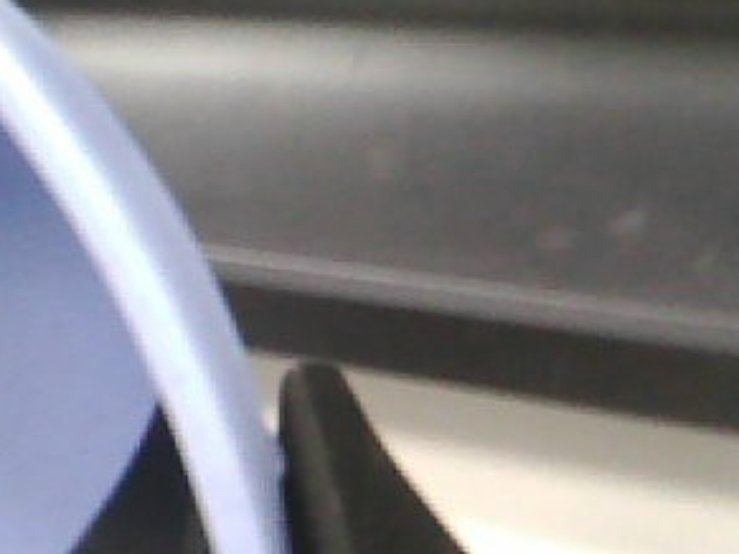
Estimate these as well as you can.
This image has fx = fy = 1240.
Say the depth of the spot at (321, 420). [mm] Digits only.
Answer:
102
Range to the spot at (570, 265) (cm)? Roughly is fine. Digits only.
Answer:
30
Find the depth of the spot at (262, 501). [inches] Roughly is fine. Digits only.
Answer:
3
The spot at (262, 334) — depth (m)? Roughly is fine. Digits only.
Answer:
0.34
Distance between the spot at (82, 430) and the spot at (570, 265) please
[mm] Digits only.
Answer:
180
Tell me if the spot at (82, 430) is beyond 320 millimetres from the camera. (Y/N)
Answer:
N
